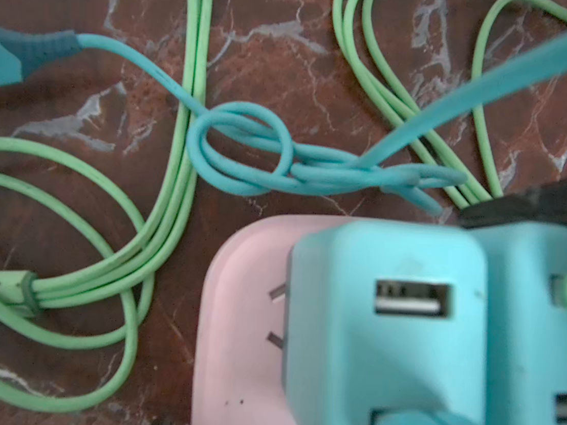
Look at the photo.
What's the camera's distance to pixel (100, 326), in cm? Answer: About 11.0 cm.
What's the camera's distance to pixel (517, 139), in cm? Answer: About 15.9 cm.
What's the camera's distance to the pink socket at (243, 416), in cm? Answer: About 8.6 cm.
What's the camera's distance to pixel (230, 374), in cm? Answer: About 8.7 cm.
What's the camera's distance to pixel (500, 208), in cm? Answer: About 7.3 cm.
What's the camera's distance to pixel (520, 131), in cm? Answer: About 16.0 cm.
